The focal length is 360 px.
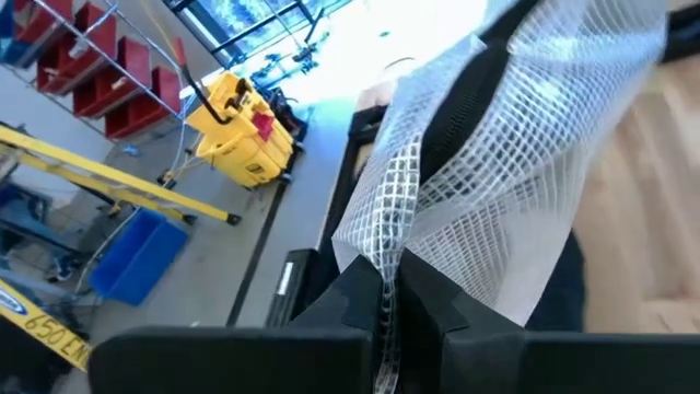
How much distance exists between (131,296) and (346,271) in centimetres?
284.6

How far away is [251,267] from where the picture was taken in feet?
6.613

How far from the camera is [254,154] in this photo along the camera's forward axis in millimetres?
2123

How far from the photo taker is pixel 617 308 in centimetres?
33.3

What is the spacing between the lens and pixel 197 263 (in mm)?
2348

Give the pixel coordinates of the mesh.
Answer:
(493, 164)

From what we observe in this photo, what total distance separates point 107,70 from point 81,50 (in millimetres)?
268

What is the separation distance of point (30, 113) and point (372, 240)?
16.028ft

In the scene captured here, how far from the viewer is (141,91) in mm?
3460

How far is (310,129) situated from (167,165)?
174.0cm

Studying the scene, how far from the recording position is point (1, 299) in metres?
1.376

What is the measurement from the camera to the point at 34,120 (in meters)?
3.602

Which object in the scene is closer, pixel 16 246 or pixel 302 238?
pixel 302 238

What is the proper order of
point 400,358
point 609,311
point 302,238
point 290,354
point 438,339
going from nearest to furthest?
1. point 290,354
2. point 438,339
3. point 400,358
4. point 609,311
5. point 302,238

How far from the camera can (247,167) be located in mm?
2250

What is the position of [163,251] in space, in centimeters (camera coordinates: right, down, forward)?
(-135.5, 37.0, 251.6)

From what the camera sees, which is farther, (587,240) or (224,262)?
(224,262)

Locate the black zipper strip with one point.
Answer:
[468, 107]

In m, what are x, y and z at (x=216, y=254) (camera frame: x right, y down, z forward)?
(-0.891, 0.358, 2.296)
